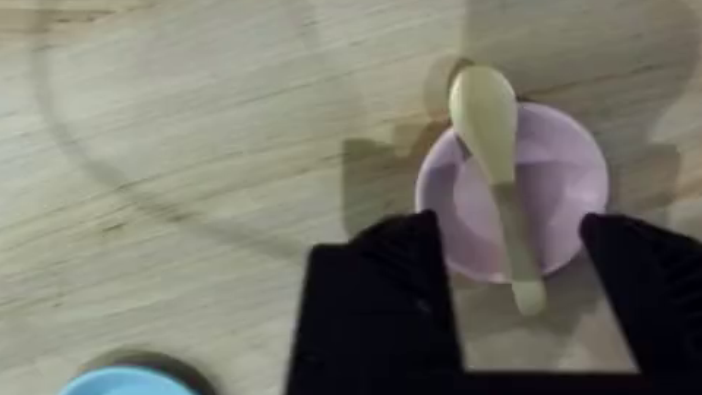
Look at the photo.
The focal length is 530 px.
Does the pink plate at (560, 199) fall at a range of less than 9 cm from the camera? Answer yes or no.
No

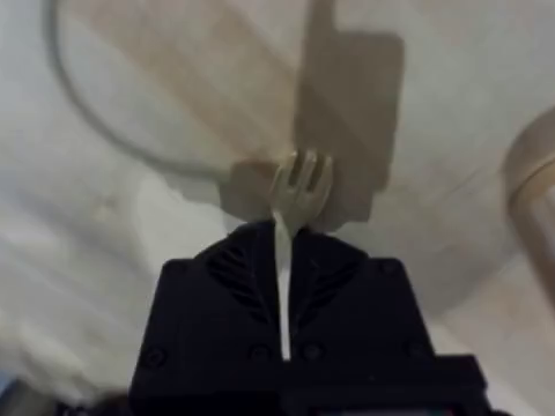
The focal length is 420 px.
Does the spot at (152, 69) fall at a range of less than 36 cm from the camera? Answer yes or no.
Yes

